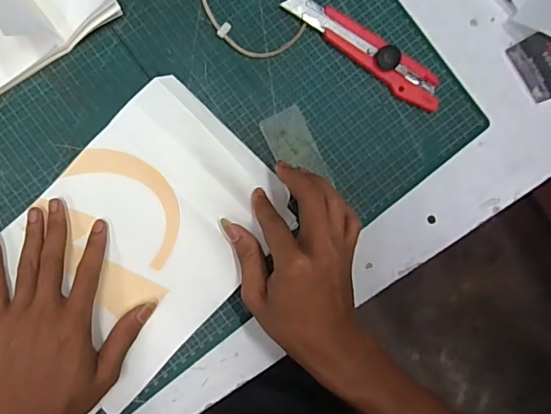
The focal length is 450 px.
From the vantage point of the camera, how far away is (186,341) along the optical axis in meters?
0.37

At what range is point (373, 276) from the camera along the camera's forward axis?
433 mm

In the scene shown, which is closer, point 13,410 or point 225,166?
point 13,410

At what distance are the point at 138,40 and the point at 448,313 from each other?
107.0 cm

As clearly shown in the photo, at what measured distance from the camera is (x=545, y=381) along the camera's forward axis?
127.7cm

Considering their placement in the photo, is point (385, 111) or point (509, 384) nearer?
point (385, 111)

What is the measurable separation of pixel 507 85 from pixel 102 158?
39.5cm

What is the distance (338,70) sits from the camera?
445 mm

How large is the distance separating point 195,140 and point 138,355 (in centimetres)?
18.8

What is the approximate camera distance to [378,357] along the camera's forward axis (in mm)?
364

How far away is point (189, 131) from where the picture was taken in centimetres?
37.8

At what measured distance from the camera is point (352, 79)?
44.8cm

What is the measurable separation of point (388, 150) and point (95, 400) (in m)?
0.34

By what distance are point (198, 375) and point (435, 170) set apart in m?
0.29

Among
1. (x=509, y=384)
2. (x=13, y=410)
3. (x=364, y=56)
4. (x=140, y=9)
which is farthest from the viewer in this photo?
(x=509, y=384)

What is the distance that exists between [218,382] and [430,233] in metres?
0.24

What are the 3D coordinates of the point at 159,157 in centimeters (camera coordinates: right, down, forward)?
(-9.9, -4.2, 36.7)

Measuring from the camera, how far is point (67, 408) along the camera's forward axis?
30.4 centimetres

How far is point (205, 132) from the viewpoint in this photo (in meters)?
0.38

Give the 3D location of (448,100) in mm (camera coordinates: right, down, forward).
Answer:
(158, -100, 470)

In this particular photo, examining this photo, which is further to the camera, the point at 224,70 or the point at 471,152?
the point at 471,152

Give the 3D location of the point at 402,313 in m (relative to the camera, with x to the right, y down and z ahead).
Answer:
(0.305, 0.271, 1.210)

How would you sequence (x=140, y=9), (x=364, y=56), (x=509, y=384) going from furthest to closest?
(x=509, y=384) > (x=364, y=56) > (x=140, y=9)
